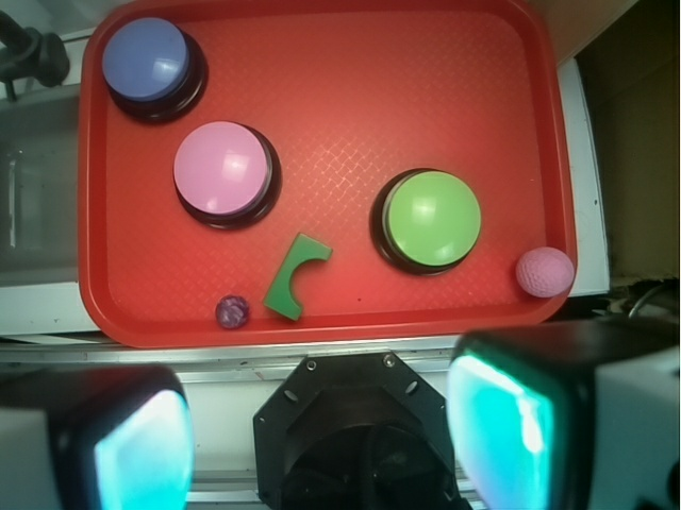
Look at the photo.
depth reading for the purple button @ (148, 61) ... 10.3 inches
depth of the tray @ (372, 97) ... 11.9 inches
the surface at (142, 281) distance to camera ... 11.4 inches
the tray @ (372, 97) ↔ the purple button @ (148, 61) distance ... 7.3 inches
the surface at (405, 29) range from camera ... 12.0 inches
